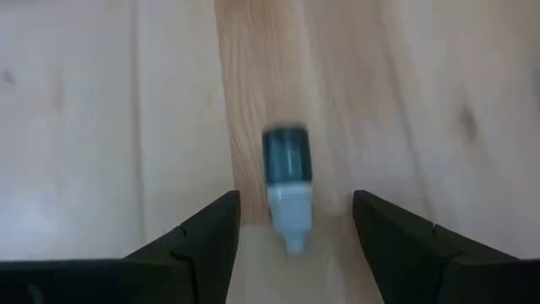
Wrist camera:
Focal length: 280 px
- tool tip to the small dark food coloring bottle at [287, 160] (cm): 1.7
